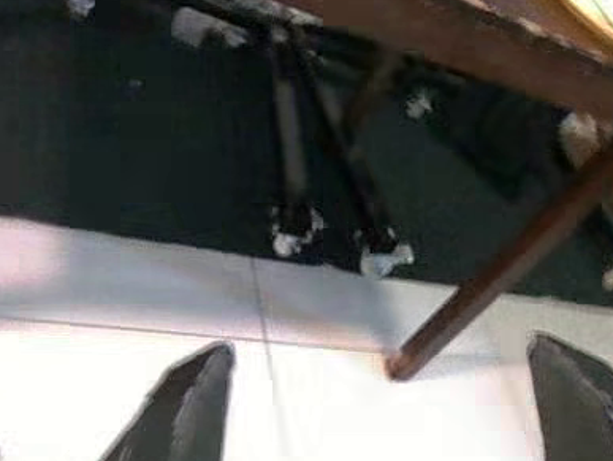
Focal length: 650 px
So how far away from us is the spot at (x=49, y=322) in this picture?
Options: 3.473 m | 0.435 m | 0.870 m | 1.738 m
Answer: 0.870 m
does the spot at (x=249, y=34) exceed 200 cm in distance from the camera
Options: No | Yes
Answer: No
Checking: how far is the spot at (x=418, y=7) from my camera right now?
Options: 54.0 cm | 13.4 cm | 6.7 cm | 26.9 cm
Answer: 54.0 cm
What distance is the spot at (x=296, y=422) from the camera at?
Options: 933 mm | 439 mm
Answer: 933 mm
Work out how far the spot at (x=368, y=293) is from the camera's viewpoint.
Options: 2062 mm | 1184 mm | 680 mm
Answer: 1184 mm
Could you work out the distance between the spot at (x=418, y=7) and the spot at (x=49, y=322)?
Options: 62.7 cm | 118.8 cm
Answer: 62.7 cm
